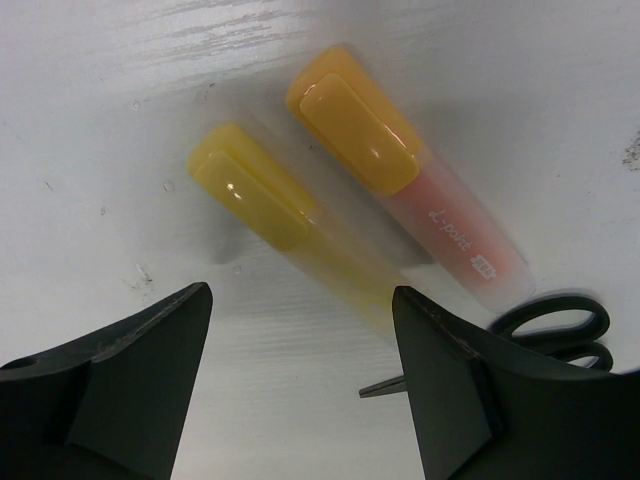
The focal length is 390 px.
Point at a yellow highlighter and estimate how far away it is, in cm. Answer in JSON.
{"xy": [230, 164], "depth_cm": 12.3}
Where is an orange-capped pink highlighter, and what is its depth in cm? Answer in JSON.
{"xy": [334, 97], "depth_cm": 10.9}
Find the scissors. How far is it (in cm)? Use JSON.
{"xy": [567, 344], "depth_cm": 17.4}
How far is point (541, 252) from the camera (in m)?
0.15
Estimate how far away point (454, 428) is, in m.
0.09
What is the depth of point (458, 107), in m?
0.12
